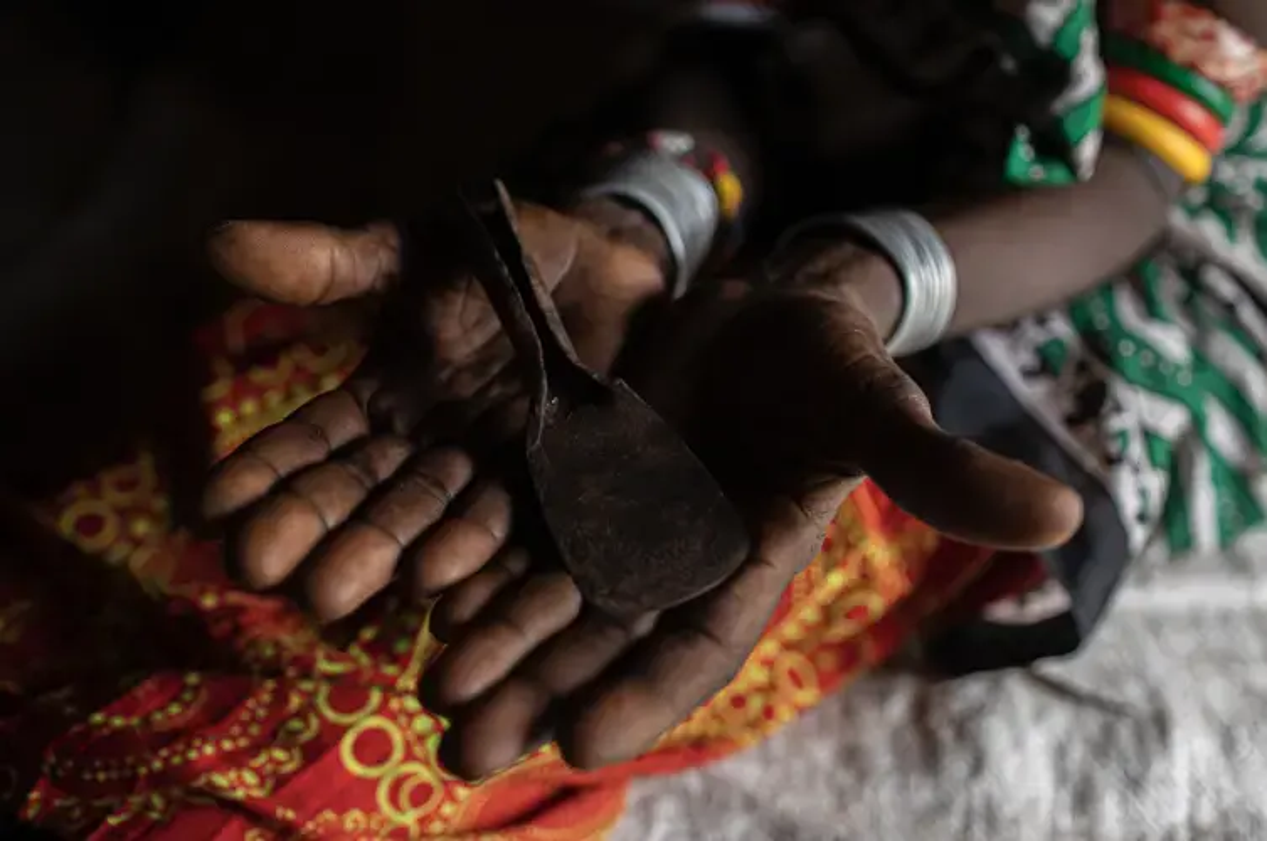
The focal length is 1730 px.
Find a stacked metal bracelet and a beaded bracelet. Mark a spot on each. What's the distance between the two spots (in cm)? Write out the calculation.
Stacked metal bracelet: pixel (909, 264), depth ~ 69.9 cm
Beaded bracelet: pixel (1168, 74), depth ~ 76.6 cm
Difference across the image ~ 15.5 cm
Depth difference = 76.6 - 69.9 = 6.7 cm
Total distance = sqrt(difference across the image**2 + depth difference**2) = sqrt(15.5**2 + 6.7**2) = 16.9 cm
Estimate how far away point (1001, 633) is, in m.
0.742
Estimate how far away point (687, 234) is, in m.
0.746
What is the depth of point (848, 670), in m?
0.737
